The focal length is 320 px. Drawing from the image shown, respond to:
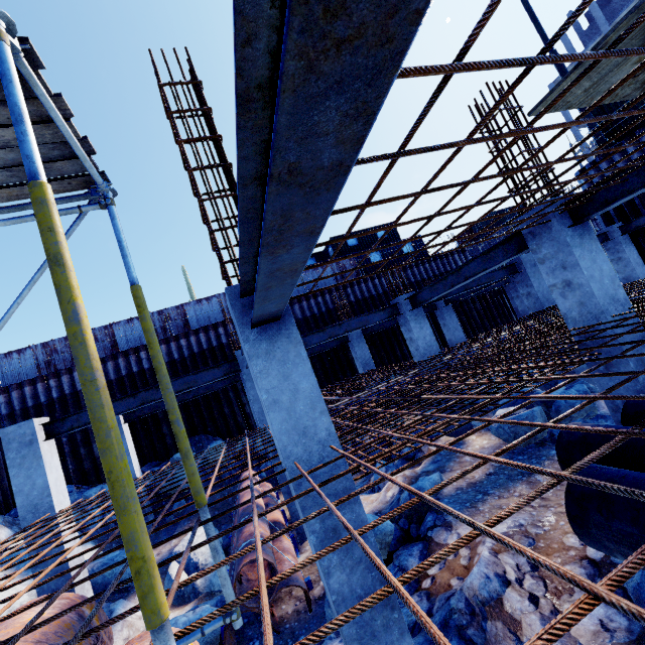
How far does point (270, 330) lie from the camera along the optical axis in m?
3.52

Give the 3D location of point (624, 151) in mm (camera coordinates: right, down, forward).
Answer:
(12752, -7217, 13625)

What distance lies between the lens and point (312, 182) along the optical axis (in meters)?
1.21

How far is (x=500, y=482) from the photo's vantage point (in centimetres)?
605

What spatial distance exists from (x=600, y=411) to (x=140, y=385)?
18.0m

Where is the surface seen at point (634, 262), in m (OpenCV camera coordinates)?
(12.08, -2.32, 12.49)

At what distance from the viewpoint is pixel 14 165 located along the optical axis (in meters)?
2.56

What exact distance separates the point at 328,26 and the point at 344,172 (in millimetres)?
556

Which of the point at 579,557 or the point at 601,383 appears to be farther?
the point at 601,383

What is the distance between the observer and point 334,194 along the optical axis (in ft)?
4.42

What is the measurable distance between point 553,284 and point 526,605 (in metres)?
4.40

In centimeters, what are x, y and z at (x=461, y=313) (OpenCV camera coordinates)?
(928, -57, 2159)

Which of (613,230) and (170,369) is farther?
(170,369)

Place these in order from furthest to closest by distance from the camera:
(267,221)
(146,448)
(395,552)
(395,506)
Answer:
(146,448) → (395,506) → (395,552) → (267,221)

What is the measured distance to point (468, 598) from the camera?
146 inches

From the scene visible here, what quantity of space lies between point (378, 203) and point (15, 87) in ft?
6.62

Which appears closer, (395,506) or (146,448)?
(395,506)

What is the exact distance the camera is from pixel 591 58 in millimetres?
1447

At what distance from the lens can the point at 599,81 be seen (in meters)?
2.03

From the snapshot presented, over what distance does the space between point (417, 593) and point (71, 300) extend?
5.50 metres

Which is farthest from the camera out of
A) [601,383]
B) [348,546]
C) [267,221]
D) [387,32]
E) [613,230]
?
[613,230]

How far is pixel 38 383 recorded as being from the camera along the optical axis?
15188mm

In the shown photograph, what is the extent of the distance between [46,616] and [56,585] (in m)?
4.66
